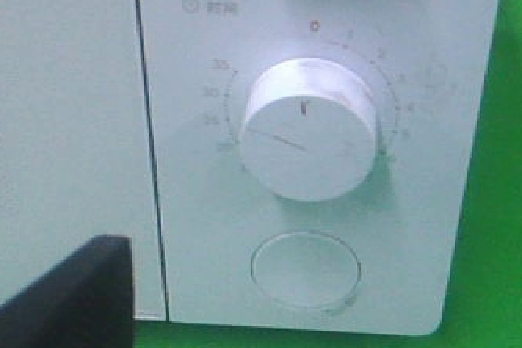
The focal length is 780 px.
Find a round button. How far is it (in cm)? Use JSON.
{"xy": [308, 271], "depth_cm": 25.2}
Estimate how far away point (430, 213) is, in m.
0.24
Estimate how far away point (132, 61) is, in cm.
21.0
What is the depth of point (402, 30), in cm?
20.4
